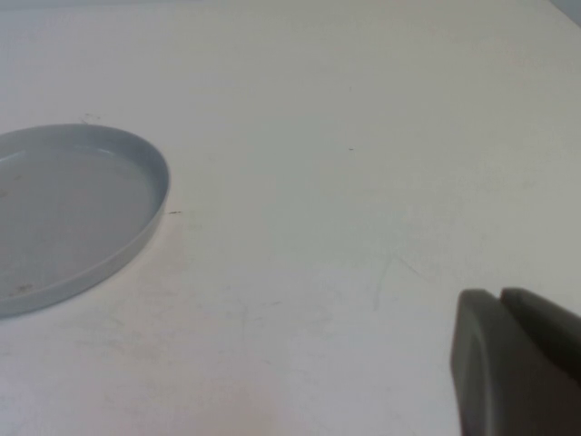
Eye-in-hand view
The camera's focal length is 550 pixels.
| depth reading for the white table at x=345, y=135 (centimetres) | 46.3 |
| camera depth of the point at x=530, y=24 (centimetres) | 65.4 |
| sensor-to-point at x=432, y=276 distance (centimetres) | 33.4 |
| depth at the point at x=421, y=336 (centimetres) | 29.9 |
| straight-line distance the point at x=167, y=210 to the white table at x=345, y=135 (centimetres) | 16.7 |
| more distant: the point at x=57, y=282 or the point at x=274, y=72 | point at x=274, y=72 |
| the point at x=167, y=210 distance from lens (centimetres) | 38.5 |
